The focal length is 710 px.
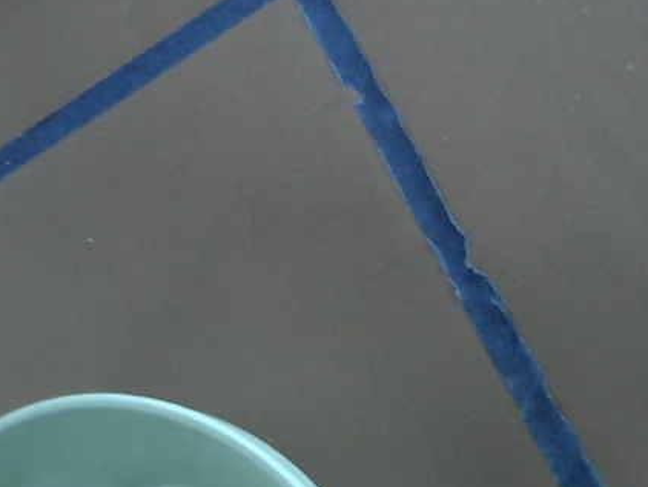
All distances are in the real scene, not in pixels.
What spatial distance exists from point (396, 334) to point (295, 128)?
2.67 inches

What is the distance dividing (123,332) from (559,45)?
0.497 ft

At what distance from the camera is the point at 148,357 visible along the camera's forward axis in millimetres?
216

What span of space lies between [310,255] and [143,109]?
0.239 ft

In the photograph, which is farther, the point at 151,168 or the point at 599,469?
the point at 151,168

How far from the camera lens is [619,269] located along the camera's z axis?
191mm

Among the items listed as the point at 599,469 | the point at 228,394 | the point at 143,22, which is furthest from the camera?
the point at 143,22

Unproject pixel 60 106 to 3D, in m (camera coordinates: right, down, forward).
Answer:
(-0.087, -0.045, 0.232)

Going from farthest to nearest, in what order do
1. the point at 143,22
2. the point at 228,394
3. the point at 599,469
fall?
the point at 143,22
the point at 228,394
the point at 599,469

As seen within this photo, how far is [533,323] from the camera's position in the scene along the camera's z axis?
0.636 ft

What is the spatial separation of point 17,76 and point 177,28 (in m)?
0.059

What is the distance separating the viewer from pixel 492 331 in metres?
0.196

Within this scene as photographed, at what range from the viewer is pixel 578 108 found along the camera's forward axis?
7.79 inches

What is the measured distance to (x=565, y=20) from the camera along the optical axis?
20.1cm

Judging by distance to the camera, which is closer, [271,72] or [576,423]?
[576,423]

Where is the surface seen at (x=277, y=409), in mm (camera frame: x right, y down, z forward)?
(-14, 49, 205)

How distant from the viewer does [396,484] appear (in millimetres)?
196

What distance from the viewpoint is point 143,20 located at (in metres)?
0.229

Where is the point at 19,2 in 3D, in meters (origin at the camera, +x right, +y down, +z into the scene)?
(-0.104, -0.082, 0.240)

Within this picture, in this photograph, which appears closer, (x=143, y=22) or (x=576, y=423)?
(x=576, y=423)

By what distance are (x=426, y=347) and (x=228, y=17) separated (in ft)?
0.385

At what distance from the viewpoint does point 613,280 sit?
19.1 centimetres

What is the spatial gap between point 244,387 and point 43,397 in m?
0.069
